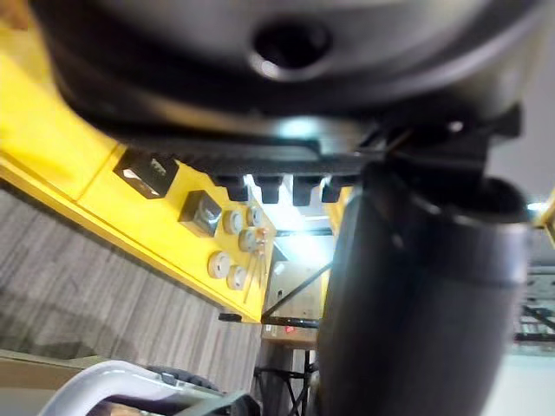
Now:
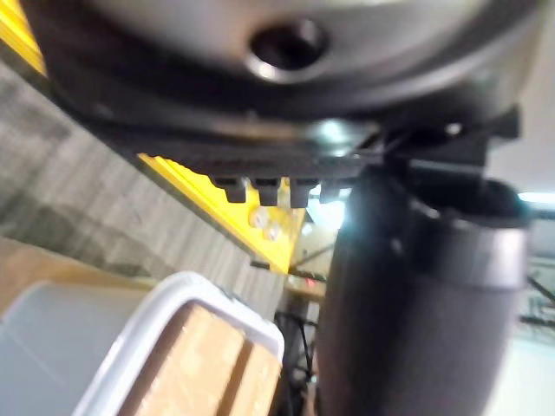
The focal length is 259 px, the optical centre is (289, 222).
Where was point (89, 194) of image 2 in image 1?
[10, 265]
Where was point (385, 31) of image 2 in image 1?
moved
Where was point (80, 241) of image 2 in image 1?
[1, 323]
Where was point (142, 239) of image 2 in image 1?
[81, 309]
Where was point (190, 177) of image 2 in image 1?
[130, 231]
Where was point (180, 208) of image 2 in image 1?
[129, 266]
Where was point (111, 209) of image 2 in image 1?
[38, 279]
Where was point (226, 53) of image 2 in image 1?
moved
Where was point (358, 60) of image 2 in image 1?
moved
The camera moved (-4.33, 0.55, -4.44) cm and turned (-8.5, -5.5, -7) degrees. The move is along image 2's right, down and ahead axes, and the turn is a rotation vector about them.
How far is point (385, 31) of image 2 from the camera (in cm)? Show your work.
In image 1: it moved, so can't triangulate
Depth by eye ≈ 3.7 cm
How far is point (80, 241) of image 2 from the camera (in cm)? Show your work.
In image 1: (1, 323)
Lens distortion: too large to triangulate
Depth by eye ≈ 63.7 cm
